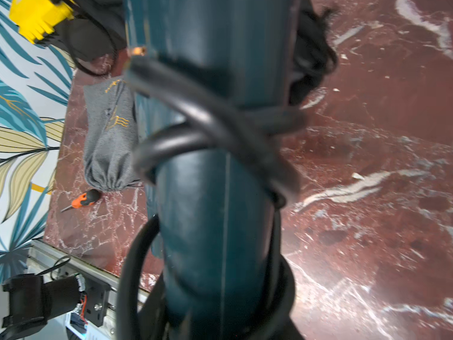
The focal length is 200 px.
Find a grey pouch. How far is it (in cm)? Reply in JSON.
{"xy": [112, 127], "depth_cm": 35.0}
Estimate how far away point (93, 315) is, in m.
0.406
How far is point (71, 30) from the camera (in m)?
0.455
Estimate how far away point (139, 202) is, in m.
0.402
